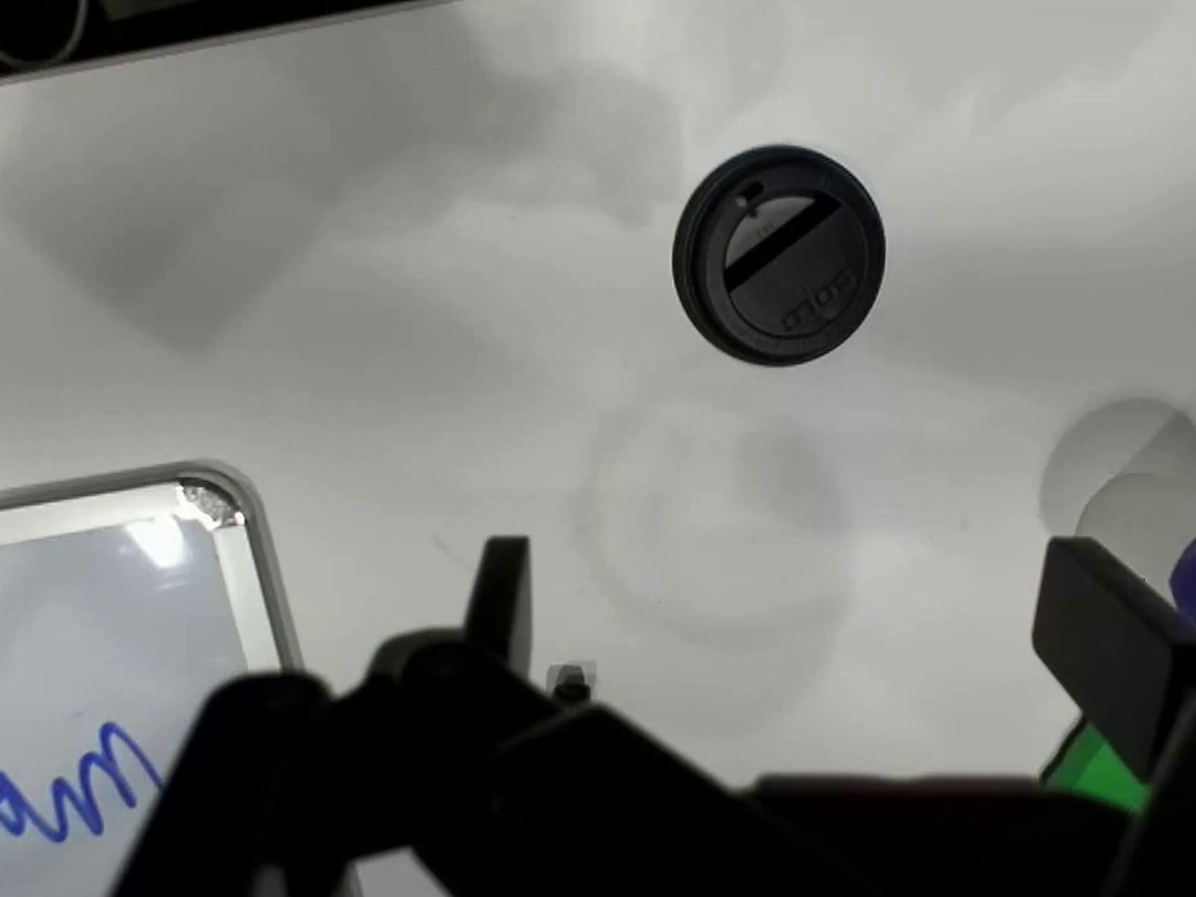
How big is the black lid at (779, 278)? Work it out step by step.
Actual size ≈ 7.6 cm
Opposite edges: (779, 147), (779, 364)
Size in pixels = 364 − 147 = 217 px
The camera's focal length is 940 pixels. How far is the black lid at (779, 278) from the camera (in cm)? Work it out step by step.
Depth = focal length × actual size ÷ size in pixels = 940 × 7.6 ÷ 217 = 32.9 cm
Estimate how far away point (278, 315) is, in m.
0.329
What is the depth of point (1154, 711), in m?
0.128
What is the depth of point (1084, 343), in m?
0.381
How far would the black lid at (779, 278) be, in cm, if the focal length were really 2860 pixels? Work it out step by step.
Depth = focal length × actual size ÷ size in pixels = 2860 × 7.6 ÷ 217 = 100.2 cm
